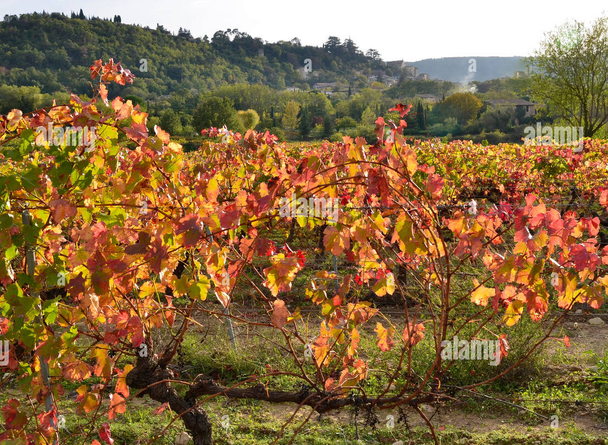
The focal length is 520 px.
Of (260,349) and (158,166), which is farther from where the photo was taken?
(260,349)

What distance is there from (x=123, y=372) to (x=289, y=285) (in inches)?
31.2

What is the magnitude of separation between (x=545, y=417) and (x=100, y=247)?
2.85 meters

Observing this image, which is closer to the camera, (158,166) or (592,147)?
(158,166)

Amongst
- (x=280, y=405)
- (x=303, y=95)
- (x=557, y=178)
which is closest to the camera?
(x=280, y=405)

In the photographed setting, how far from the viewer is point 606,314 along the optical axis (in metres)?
4.82

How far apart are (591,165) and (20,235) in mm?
8032

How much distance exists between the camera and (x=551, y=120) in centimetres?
4205

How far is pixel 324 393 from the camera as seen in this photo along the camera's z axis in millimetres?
2025

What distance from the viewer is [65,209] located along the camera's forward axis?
1.66 m

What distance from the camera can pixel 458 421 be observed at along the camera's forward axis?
327 centimetres

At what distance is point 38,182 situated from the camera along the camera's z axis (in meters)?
1.69

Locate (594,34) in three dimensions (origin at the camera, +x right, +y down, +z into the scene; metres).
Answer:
(16.59, -10.76, 29.72)

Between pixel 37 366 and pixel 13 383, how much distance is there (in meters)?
2.26

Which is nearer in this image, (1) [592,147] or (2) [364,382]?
(2) [364,382]

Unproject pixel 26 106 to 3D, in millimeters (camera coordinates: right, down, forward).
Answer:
(-20955, -8790, 39529)

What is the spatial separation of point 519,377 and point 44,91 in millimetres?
55841

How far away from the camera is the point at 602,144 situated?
11.5 metres

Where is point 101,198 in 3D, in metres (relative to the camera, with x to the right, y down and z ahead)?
(-0.81, -0.10, 2.09)

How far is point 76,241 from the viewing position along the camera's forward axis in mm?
2281

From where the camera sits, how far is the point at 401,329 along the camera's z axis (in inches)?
174

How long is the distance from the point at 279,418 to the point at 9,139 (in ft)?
7.63

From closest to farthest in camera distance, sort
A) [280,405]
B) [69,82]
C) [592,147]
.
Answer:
1. [280,405]
2. [592,147]
3. [69,82]
